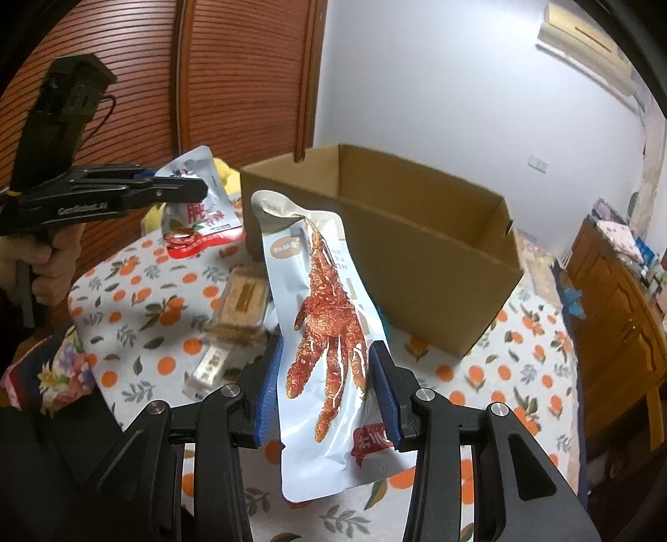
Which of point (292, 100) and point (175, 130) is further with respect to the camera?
point (292, 100)

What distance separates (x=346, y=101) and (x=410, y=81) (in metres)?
0.60

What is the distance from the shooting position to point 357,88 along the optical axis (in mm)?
1736

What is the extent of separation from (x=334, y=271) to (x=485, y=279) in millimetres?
132

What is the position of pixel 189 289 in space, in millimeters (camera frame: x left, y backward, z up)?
(168, -282, -16)

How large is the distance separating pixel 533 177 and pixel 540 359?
195.4 centimetres

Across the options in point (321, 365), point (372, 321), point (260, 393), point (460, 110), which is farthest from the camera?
point (460, 110)

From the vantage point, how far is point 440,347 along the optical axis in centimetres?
24.9

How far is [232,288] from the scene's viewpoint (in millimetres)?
264

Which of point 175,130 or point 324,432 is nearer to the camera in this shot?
point 324,432

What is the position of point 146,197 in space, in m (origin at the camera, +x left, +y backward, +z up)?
(0.119, -0.132, 0.052)

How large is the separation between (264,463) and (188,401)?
85mm

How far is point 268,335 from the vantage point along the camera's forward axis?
0.795ft

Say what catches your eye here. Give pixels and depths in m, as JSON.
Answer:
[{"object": "small white packet", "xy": [210, 367], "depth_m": 0.194}, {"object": "box", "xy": [417, 266], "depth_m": 0.212}, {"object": "long silver chicken-foot pouch", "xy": [321, 325], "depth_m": 0.113}]

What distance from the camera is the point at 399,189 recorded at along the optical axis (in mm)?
407

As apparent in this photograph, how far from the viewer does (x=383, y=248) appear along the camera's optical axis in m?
0.22

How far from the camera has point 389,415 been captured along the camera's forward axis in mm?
75

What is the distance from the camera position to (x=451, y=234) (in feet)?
1.30
